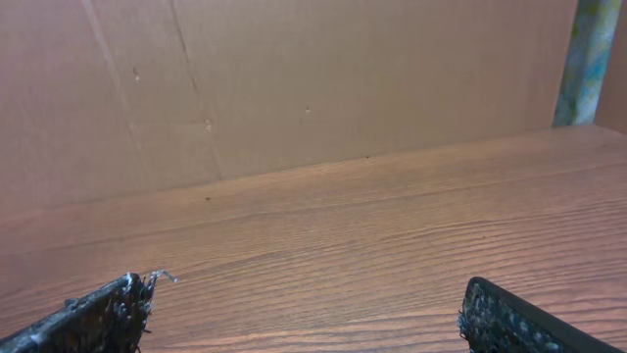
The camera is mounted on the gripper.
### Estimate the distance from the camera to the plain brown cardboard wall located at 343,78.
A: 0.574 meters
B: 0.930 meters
A

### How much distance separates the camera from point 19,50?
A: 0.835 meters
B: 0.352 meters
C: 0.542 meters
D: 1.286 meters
C

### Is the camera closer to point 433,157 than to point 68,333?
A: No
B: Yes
A

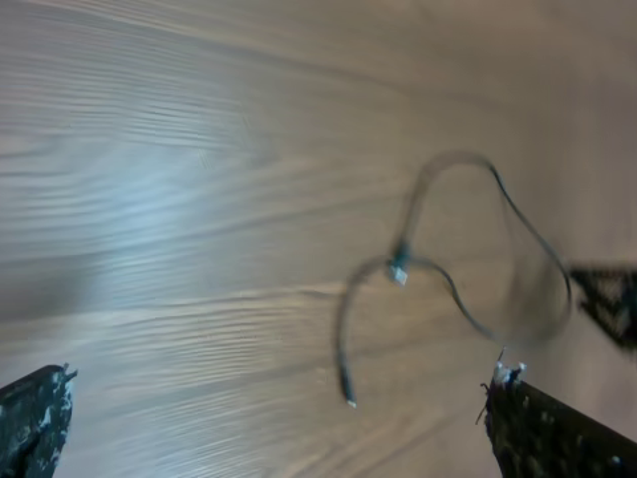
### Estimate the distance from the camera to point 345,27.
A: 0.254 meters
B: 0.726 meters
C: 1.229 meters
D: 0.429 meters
D

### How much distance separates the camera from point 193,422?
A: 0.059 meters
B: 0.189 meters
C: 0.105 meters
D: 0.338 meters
D

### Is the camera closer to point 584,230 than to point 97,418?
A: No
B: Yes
A

